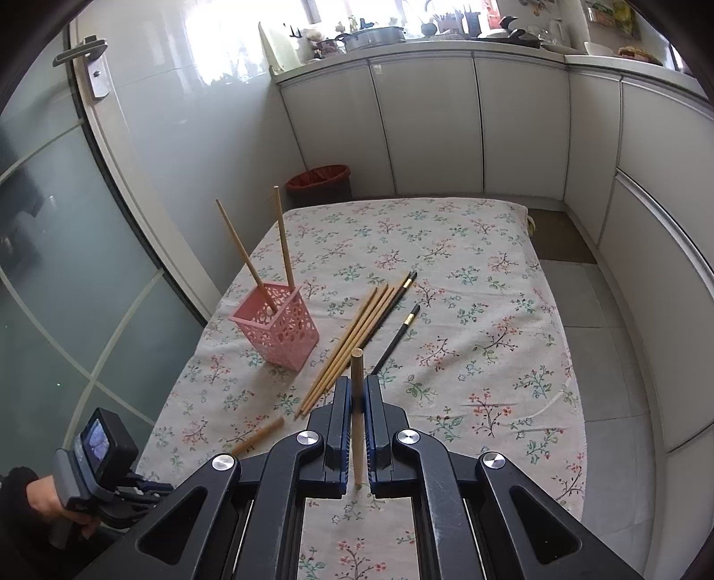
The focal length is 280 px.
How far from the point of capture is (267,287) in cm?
36.8

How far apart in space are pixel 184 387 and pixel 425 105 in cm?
116.4

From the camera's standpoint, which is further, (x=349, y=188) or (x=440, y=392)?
(x=349, y=188)

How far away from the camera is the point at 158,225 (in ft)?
1.330

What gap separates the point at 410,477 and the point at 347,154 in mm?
1242

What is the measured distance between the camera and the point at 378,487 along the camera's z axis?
2.70 inches

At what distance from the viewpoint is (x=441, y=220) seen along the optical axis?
54.0 centimetres

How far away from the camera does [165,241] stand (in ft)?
1.402

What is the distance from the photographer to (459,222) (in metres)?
0.519

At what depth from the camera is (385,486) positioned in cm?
6.8

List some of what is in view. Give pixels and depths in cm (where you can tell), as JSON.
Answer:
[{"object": "glass door", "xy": [67, 267]}, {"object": "pink basket", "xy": [277, 325], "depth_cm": 31.5}, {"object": "red bin", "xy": [319, 178]}]

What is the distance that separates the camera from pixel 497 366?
0.304 m

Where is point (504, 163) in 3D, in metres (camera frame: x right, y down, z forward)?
(0.612, -0.630, 0.908)

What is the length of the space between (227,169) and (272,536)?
0.916 metres

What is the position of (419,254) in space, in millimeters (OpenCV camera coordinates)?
(110, -106, 481)

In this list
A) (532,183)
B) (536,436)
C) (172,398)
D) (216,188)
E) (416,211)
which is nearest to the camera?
(536,436)

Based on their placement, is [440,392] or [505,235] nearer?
[440,392]

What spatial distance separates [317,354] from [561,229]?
1162mm
